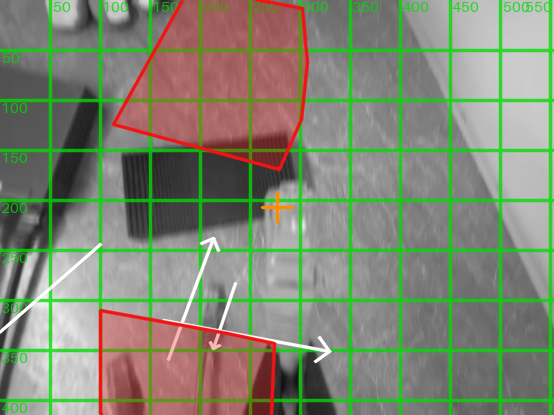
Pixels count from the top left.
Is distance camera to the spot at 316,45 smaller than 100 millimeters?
no
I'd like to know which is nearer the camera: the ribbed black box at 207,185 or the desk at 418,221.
the ribbed black box
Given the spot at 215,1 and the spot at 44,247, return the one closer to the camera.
the spot at 44,247
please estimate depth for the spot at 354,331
247 millimeters
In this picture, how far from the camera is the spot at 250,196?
231 millimeters
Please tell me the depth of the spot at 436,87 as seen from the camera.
308 millimeters
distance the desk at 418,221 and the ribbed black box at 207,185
210 millimeters
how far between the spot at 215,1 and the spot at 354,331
347 millimeters
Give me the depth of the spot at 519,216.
294 millimeters
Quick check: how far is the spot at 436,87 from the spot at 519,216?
164 millimeters
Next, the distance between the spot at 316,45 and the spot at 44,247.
317 millimeters
